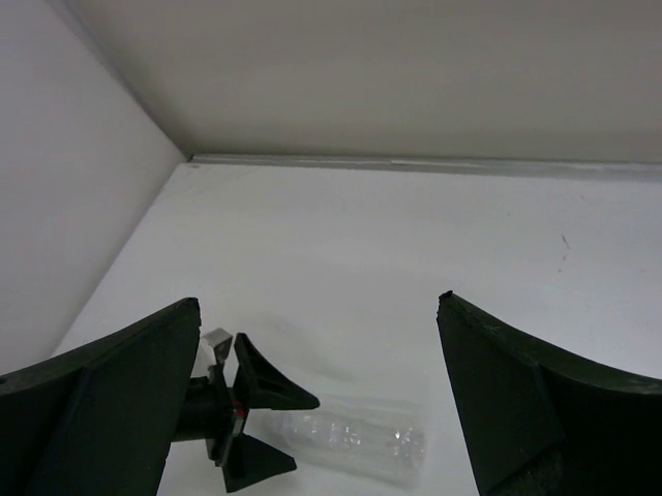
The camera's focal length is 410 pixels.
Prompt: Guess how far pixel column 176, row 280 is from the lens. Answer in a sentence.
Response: The camera sees pixel column 176, row 280 at a depth of 0.778 m.

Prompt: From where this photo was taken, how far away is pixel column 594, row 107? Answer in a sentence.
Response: Pixel column 594, row 107 sits 0.587 m from the camera.

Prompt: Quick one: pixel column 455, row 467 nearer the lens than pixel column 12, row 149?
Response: yes

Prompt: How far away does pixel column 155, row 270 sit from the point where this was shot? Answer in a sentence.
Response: The photo places pixel column 155, row 270 at a depth of 0.811 m.

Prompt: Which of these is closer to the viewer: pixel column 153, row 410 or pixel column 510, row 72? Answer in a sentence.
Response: Between pixel column 153, row 410 and pixel column 510, row 72, the one more in the foreground is pixel column 153, row 410.

